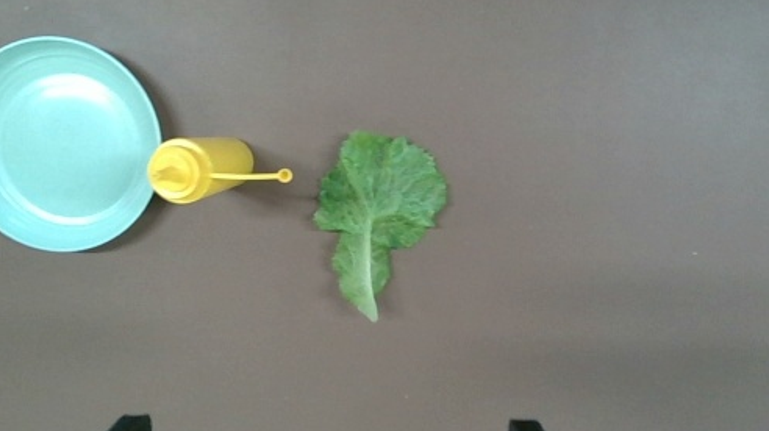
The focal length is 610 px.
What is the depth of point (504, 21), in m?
0.556
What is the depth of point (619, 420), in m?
0.607
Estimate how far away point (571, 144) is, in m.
0.570
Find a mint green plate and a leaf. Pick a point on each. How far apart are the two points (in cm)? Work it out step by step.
Mint green plate: pixel (53, 136), depth ≈ 57.5 cm
Leaf: pixel (383, 194), depth ≈ 56.7 cm
Offset across the image ≈ 32.0 cm
Depth offset = 57.5 - 56.7 = 0.8 cm
Total distance = sqrt(offset across the image^2 + depth offset^2) = sqrt(32.0^2 + 0.8^2) = 32.0 cm
